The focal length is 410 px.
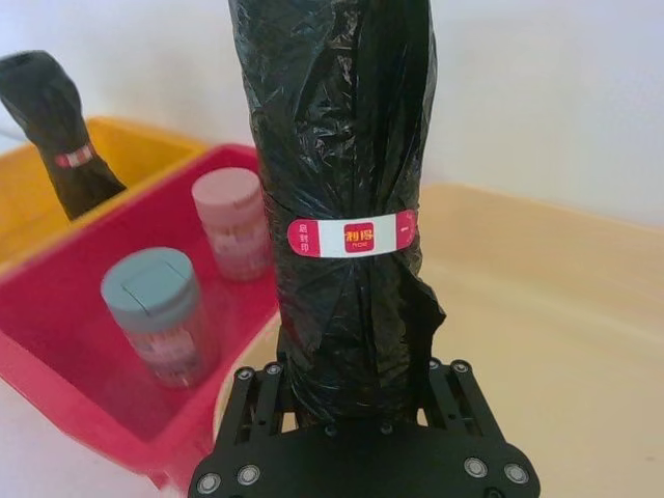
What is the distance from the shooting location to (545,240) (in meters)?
0.287

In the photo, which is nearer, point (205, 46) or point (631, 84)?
point (631, 84)

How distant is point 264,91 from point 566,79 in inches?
8.70

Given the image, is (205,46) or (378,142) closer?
(378,142)

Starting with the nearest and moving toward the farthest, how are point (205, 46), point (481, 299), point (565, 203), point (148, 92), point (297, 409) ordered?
point (297, 409) → point (565, 203) → point (481, 299) → point (205, 46) → point (148, 92)

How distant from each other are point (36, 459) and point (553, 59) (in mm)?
383

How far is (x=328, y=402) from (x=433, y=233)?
22.4 centimetres

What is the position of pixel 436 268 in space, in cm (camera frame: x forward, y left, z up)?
(33.6, -8.4, -1.6)

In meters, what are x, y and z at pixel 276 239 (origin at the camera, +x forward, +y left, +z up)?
(0.110, 0.015, 0.003)

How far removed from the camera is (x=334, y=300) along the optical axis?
10.8 cm

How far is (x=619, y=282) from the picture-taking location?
0.276 meters

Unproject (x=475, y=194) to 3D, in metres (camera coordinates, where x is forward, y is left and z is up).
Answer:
(0.294, -0.103, 0.039)

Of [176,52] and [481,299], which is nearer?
[481,299]

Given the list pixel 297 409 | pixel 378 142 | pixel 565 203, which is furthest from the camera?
pixel 565 203

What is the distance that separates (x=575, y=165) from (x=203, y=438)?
0.270 metres

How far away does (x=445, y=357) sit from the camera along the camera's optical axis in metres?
0.280

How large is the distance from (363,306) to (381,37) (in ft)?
0.209

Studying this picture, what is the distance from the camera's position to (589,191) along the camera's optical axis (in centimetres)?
26.8

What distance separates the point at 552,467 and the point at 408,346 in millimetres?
172

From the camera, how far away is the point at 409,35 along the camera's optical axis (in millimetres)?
84

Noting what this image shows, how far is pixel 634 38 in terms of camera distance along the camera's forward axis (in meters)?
0.211

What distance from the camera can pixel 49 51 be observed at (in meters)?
0.438

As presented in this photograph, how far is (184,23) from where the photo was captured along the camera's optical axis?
341 mm
